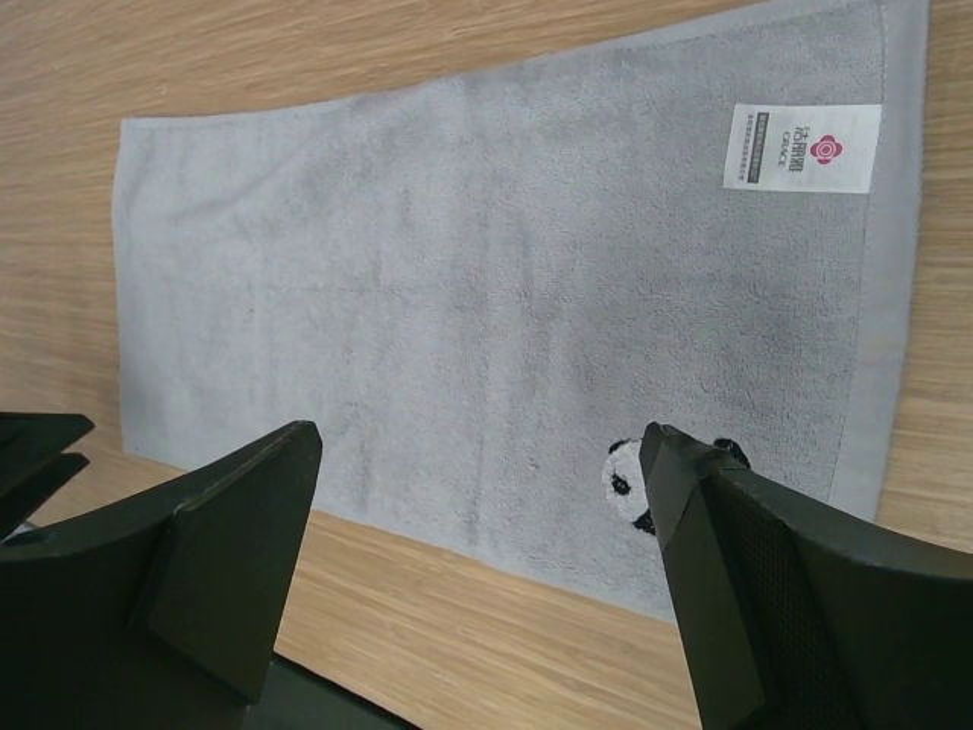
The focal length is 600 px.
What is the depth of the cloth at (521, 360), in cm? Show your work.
Actual size ~ 24.3 cm
Opposite edges: (521, 63), (521, 574)
Size in pixels = 574 - 63 = 511 px
Depth = focal length * actual size / size in pixels = 600 * 24.3 / 511 = 28.5 cm
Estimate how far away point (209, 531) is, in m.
0.093
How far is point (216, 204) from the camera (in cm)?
39.4
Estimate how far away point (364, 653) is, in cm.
35.5
